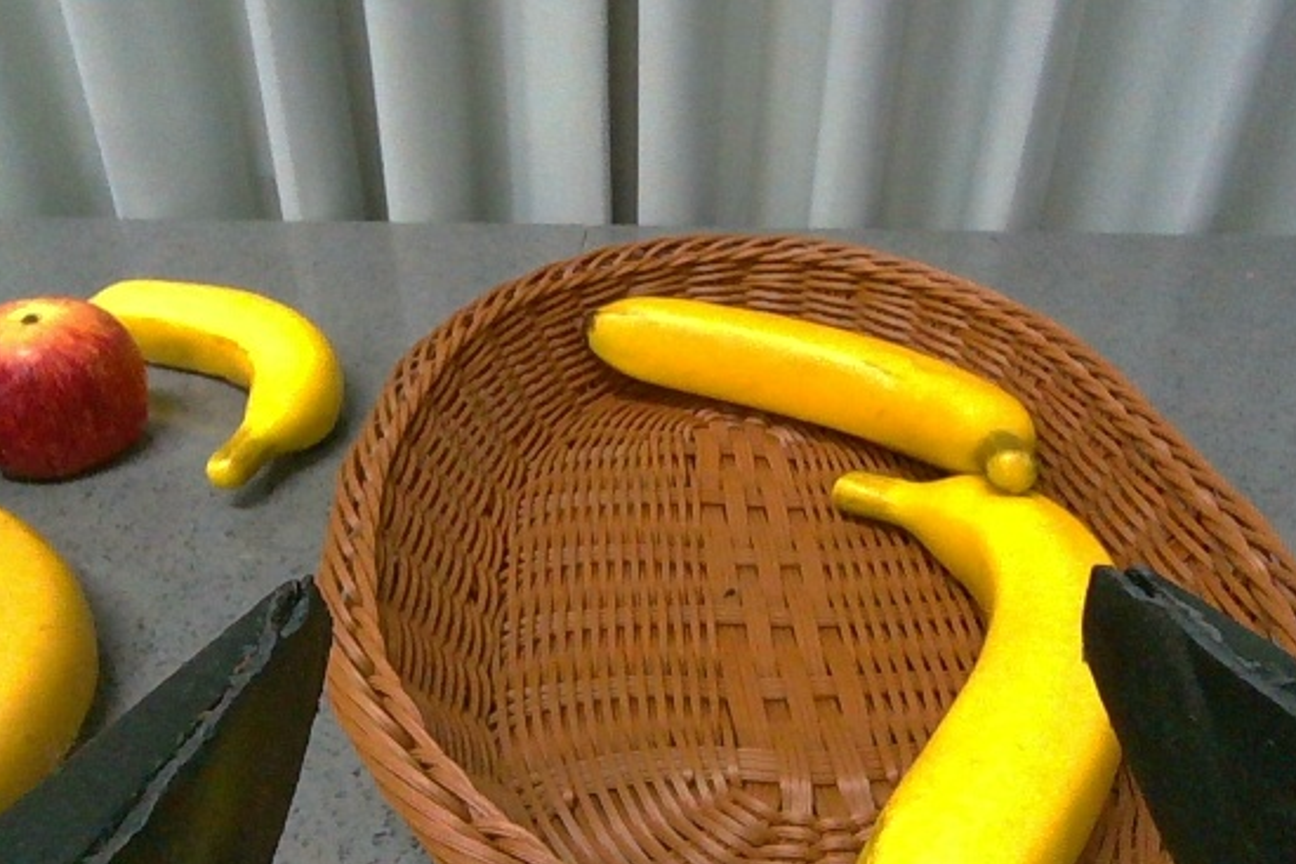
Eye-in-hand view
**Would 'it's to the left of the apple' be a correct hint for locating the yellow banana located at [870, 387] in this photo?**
No.

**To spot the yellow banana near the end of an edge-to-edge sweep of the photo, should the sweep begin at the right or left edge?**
Left.

